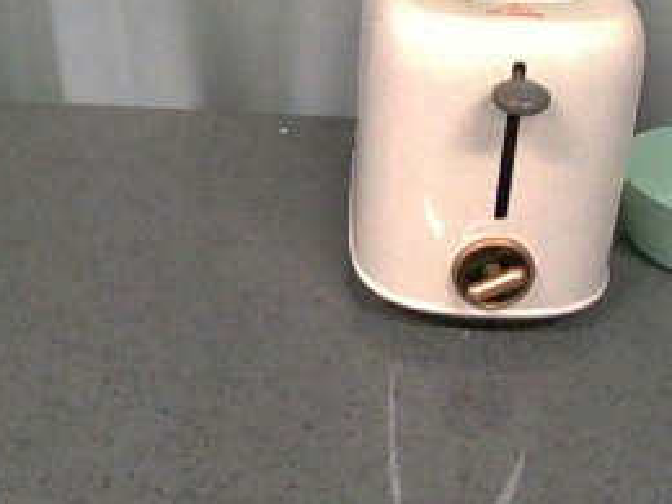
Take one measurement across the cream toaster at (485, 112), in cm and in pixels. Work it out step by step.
Physical size ≈ 12.8 cm
Edges: (358, 103), (634, 123)
Apparent size = √((634 - 358)² + (123 - 103)²) = 277 px
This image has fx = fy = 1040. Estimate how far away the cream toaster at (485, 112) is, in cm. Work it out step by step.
Depth = focal length × physical size / apparent size = 1040 × 12.8 / 277 = 48.1 cm
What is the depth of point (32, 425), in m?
0.463
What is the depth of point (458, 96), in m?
0.456
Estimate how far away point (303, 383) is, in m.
0.490
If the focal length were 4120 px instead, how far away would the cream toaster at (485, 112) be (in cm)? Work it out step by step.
Depth = focal length × physical size / apparent size = 4120 × 12.8 / 277 = 190.4 cm
